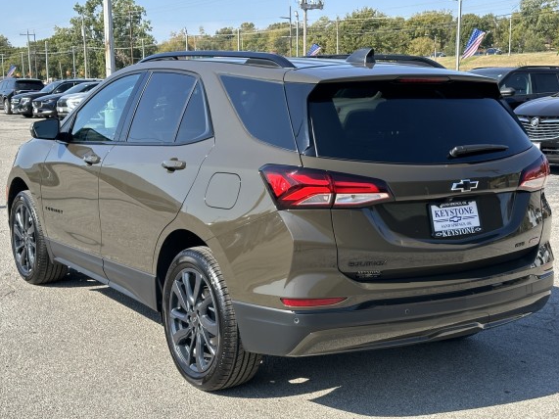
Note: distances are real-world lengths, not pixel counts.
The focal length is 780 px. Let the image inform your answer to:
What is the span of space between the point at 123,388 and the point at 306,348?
3.96 feet

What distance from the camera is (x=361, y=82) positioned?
398 cm

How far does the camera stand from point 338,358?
481 centimetres

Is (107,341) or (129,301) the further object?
(129,301)

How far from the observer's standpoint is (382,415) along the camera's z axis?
3.99 meters

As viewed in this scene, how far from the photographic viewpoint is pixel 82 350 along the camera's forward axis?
4.93 meters

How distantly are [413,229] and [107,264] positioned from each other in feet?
7.56

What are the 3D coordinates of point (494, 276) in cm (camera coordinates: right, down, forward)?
(112, 35, 407)

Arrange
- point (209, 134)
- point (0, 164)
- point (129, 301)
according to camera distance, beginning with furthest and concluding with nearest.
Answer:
point (0, 164)
point (129, 301)
point (209, 134)

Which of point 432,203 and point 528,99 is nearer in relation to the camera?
point 432,203

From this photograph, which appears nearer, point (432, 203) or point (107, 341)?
point (432, 203)

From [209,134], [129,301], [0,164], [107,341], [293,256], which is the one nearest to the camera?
[293,256]

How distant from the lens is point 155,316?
568 centimetres

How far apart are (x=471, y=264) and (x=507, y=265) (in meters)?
0.31

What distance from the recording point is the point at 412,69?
4.31 meters

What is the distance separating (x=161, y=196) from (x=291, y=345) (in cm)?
129

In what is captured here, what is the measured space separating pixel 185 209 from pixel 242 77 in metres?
0.78

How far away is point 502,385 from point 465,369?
12.0 inches

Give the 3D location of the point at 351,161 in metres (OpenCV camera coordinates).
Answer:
(0.34, -0.23, 3.72)

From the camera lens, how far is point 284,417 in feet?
13.0

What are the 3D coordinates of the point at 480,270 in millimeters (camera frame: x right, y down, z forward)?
(1029, 314, 4020)

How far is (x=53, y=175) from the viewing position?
594cm

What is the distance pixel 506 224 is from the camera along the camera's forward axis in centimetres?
414
